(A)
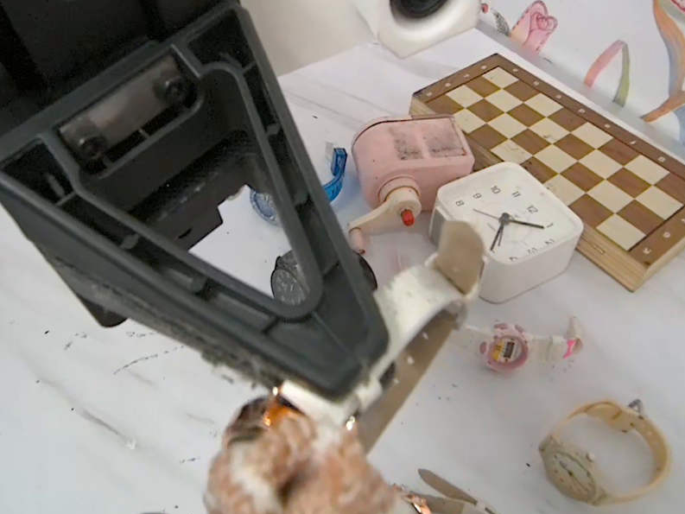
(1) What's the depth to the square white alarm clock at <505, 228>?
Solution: 453mm, roughly.
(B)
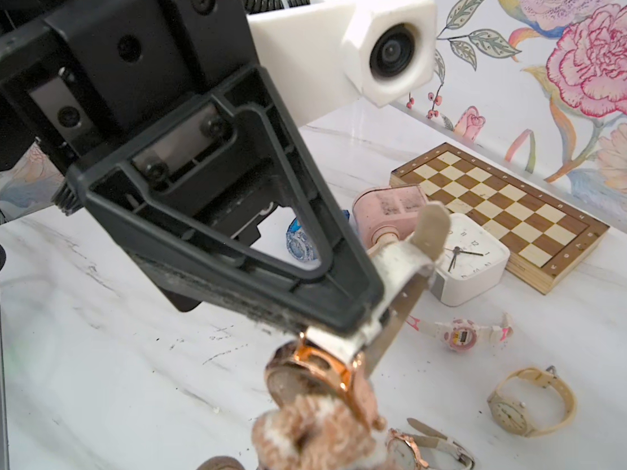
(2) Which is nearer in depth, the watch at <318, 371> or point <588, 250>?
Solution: That would be the watch at <318, 371>.
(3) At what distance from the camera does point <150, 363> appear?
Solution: The camera is 384mm from point <150, 363>.
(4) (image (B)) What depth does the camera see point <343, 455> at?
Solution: Roughly 75mm.
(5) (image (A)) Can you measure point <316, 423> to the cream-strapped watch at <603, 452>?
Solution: It's about 349mm.
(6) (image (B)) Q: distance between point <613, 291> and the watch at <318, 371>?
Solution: Close to 489mm.
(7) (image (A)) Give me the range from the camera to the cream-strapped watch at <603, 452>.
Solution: I'd say 390mm.
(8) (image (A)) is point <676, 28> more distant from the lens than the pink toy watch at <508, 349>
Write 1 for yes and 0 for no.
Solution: 1
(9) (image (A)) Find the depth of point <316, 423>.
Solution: 91mm or so.
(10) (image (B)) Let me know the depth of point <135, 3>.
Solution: About 92mm.
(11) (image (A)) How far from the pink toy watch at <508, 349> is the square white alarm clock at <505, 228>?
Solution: I get 89mm.
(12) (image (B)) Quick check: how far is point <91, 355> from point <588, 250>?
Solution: It's about 568mm.
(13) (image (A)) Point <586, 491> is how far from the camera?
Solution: Estimated at 366mm.
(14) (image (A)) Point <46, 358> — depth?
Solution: 392mm, roughly.
